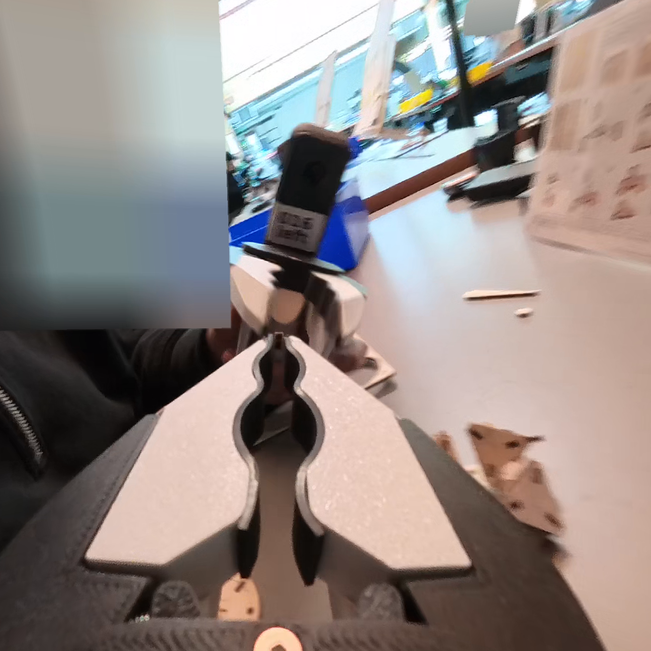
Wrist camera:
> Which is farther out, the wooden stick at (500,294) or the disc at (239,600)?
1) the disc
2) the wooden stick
2) the wooden stick
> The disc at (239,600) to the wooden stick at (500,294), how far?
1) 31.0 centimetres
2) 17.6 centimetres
1) 31.0 centimetres
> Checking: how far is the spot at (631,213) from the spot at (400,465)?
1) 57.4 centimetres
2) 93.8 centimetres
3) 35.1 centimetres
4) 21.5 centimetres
3) 35.1 centimetres
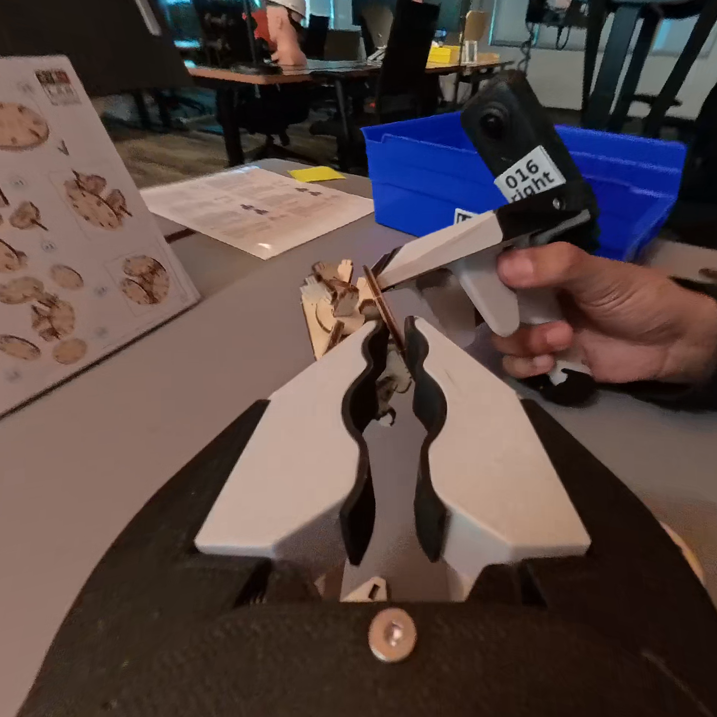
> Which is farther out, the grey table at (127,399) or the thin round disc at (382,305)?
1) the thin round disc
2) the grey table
2) the grey table
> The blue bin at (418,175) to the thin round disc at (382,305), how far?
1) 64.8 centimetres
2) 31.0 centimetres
2) 31.0 centimetres
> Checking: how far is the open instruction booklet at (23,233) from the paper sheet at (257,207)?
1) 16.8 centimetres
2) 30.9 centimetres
2) 30.9 centimetres
